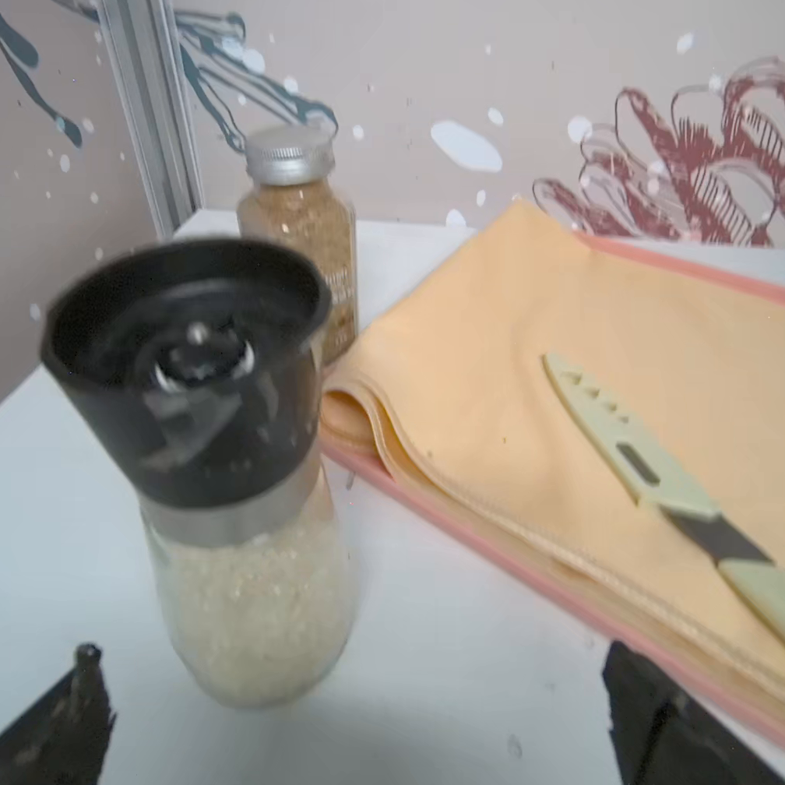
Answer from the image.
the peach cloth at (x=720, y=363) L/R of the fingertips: right
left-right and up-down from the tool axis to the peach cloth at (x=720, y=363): right 20 centimetres; down 3 centimetres
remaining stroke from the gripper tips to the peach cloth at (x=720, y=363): 20 centimetres
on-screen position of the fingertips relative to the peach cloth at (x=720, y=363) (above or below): below
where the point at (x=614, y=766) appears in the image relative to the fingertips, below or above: below
